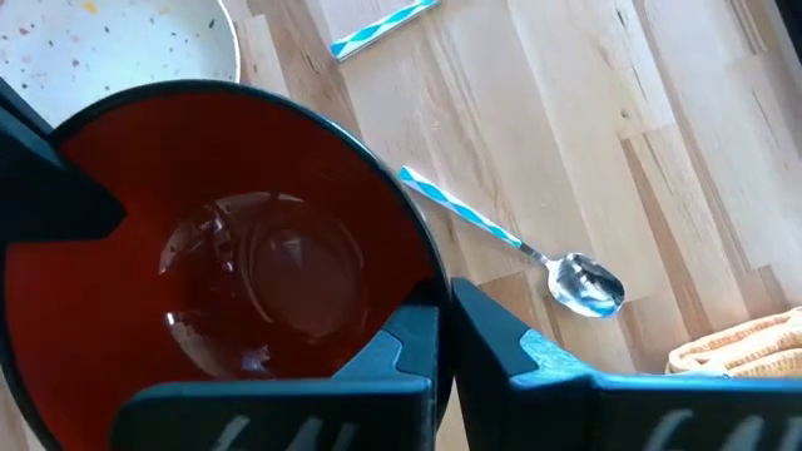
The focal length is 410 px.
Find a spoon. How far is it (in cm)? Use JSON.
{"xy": [585, 288], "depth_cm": 28.4}
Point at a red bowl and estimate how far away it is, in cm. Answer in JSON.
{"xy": [268, 252], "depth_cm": 14.1}
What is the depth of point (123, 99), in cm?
9.5
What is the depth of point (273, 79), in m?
0.314
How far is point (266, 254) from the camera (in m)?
0.141
